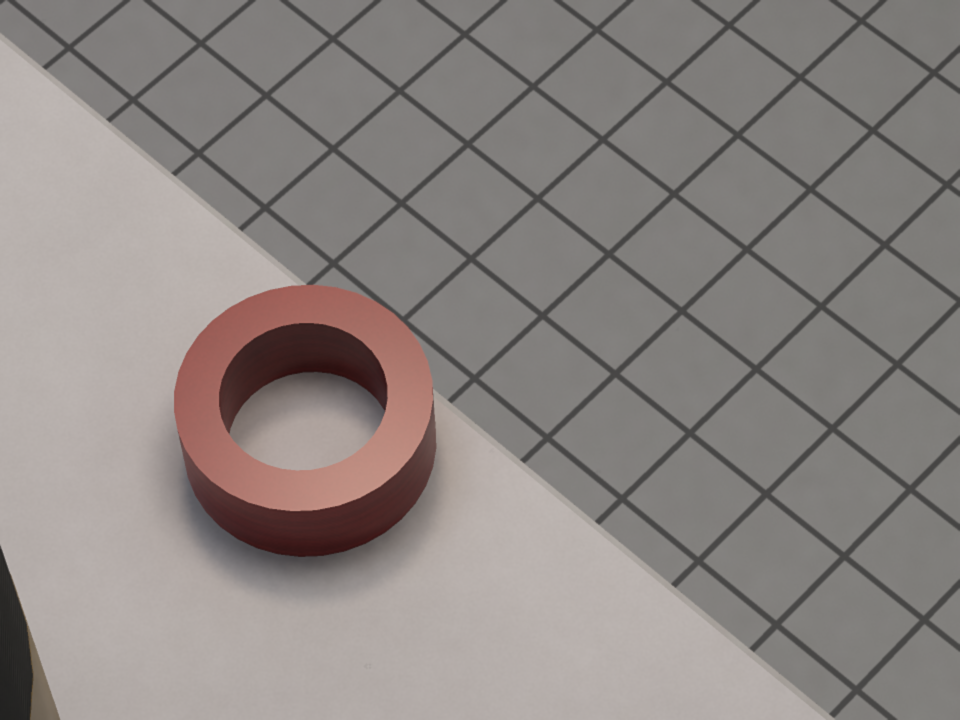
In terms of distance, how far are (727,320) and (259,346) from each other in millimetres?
982

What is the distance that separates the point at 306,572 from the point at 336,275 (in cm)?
99.8

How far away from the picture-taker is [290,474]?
0.594 m

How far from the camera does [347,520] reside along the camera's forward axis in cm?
59.7

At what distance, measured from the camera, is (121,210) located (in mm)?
647

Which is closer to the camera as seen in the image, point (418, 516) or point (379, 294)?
point (418, 516)

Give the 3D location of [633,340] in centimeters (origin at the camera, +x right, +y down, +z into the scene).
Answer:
(7.6, -1.0, 157.6)

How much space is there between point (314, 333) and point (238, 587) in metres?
0.051

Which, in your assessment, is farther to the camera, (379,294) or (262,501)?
(379,294)

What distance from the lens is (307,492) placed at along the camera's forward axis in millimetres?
592

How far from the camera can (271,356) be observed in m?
0.618

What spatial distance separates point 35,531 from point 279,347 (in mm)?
59

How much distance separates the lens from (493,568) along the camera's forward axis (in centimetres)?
60.5

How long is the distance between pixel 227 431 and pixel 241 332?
0.069ft

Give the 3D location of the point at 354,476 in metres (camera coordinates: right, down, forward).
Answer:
(-0.023, 0.022, 0.594)

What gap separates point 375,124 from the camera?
1.645 m

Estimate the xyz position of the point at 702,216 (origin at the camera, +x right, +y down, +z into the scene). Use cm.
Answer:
(11.2, -7.2, 161.2)

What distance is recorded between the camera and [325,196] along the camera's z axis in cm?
162.3

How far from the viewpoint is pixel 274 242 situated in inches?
63.38
